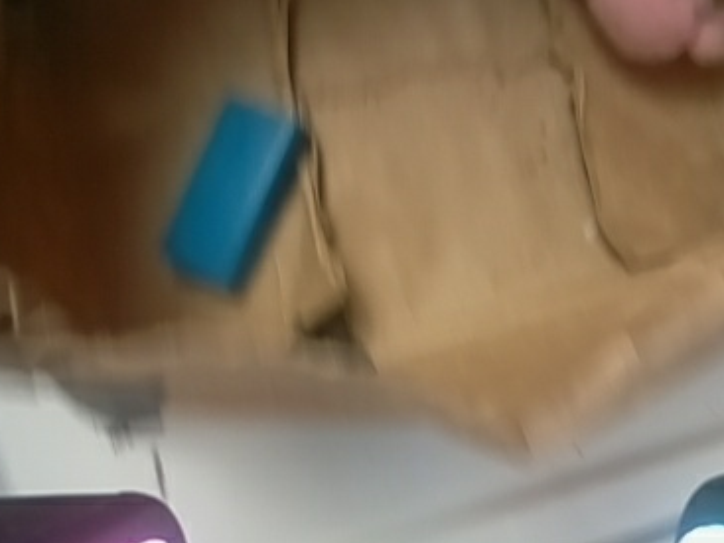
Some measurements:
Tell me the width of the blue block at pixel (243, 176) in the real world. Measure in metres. My estimate is 0.032 metres.
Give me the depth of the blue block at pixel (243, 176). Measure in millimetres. It's 229 millimetres away.
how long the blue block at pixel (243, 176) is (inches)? Around 2.6 inches, longest side.
